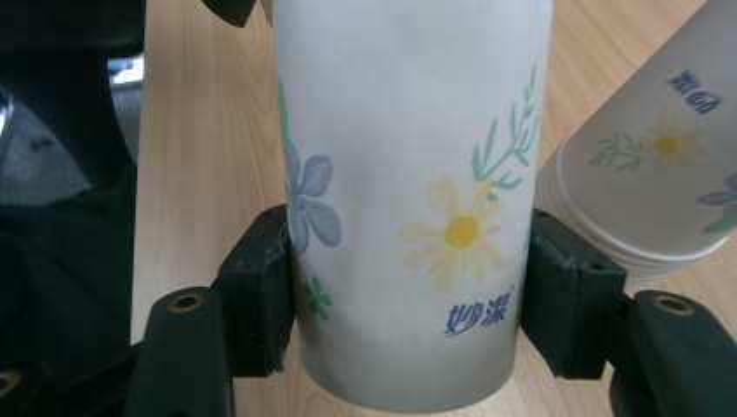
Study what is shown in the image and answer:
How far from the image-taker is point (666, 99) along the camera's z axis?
0.372 ft

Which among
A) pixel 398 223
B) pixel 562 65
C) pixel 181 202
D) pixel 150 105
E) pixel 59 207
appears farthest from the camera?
pixel 59 207

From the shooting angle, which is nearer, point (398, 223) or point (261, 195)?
point (398, 223)

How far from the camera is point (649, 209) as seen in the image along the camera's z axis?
5.14 inches

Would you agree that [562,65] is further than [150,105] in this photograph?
Yes

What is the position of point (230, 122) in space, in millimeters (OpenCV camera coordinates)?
(-110, -68, 301)

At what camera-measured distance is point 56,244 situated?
0.977 ft

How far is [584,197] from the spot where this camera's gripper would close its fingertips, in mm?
86

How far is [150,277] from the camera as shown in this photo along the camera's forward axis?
0.781 ft

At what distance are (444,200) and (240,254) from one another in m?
0.040

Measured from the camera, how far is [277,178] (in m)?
0.276

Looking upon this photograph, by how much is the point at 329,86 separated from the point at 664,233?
0.451 feet

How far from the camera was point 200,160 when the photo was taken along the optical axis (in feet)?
0.927

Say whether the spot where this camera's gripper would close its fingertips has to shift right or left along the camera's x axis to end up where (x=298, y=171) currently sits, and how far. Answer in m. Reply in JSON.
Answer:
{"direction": "left", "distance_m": 0.022}

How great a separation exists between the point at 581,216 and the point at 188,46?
0.353 meters

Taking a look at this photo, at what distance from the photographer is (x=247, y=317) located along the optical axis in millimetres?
69

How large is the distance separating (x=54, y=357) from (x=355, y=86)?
309 millimetres

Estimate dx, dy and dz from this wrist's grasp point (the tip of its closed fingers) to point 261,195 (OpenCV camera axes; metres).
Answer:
(-0.084, -0.015, 0.156)

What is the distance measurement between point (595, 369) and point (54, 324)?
0.329 meters

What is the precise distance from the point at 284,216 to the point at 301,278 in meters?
0.019

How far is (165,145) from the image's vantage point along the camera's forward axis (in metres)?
0.290

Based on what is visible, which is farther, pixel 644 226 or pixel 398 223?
pixel 644 226

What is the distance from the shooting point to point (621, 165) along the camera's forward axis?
0.131m

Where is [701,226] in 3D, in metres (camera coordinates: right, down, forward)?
(0.113, 0.006, 0.127)

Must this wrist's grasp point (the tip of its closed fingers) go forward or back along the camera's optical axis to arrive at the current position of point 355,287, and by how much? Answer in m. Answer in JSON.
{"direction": "back", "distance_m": 0.041}

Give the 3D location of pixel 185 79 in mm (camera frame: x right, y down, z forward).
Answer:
(-158, -112, 326)

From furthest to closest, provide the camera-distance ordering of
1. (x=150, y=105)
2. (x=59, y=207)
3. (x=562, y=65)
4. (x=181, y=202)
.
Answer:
(x=59, y=207) → (x=562, y=65) → (x=150, y=105) → (x=181, y=202)
